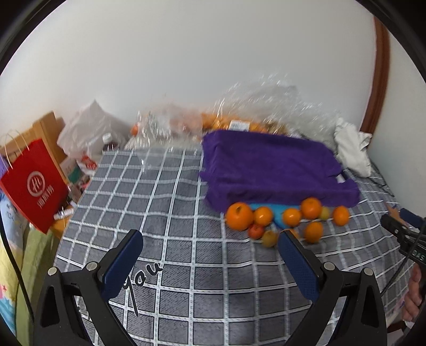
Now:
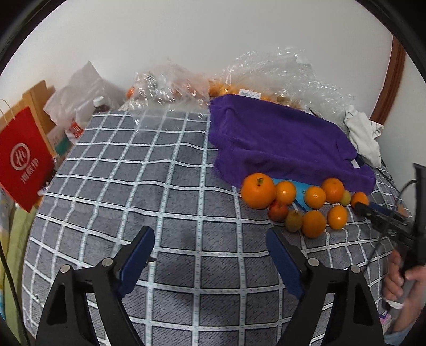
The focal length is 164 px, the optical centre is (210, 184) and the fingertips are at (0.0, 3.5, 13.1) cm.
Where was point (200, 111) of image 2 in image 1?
[195, 146]
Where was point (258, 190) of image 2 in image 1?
[238, 216]
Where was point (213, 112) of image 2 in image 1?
[205, 150]
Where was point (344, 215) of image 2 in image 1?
[319, 230]
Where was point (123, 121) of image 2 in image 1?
[130, 160]
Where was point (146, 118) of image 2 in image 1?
[149, 156]
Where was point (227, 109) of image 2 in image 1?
[216, 146]
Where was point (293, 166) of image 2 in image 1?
[271, 193]
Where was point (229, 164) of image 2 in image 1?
[216, 196]
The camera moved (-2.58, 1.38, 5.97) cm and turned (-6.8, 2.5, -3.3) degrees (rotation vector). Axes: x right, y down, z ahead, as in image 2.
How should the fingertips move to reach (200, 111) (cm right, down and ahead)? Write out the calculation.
Match in image 1: (195, 146)
Lens distortion: too large to triangulate
Depth ≈ 30.8 cm
Right of the camera ≈ -2.1 cm
Down from the camera ≈ -14.9 cm
From the fingertips = (right, down, depth) - fingertips = (-2.1, -14.9, 30.8) - (0.0, 3.5, 13.1) = (-2.1, -18.4, 17.7) cm
Between the fingers? no
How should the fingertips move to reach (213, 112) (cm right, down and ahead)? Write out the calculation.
Match in image 1: (205, 150)
Lens distortion: too large to triangulate
Depth ≈ 28.2 cm
Right of the camera ≈ 0.5 cm
Down from the camera ≈ -13.3 cm
From the fingertips = (right, down, depth) - fingertips = (0.5, -13.3, 28.2) - (0.0, 3.5, 13.1) = (0.5, -16.8, 15.1) cm
Between the fingers? no
